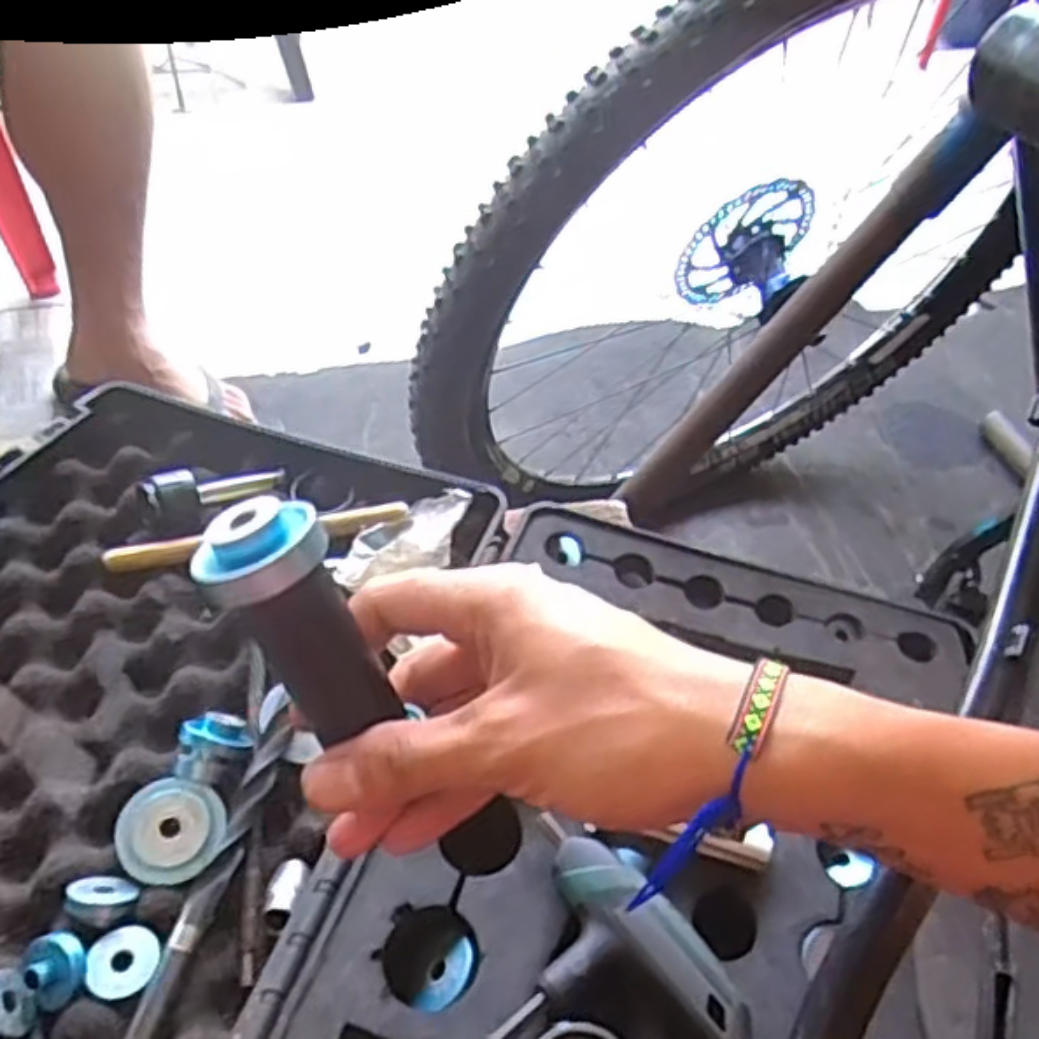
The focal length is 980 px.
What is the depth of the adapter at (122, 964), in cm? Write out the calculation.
Opposite edges: (85, 961), (160, 960)
Actual size ≈ 2.9 cm
Size in the image = √((160 - 85)² + (961 - 960)²) = 75 px
Depth = focal length · actual size / size in the image = 980 · 2.9 / 75 = 37.9 cm
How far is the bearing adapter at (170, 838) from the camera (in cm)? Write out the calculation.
Opposite edges: (113, 832), (226, 831)
Actual size ≈ 4.7 cm
Size in the image = √((226 - 113)² + (832 - 831)²) = 113 px
Depth = focal length · actual size / size in the image = 980 · 4.7 / 113 = 40.8 cm
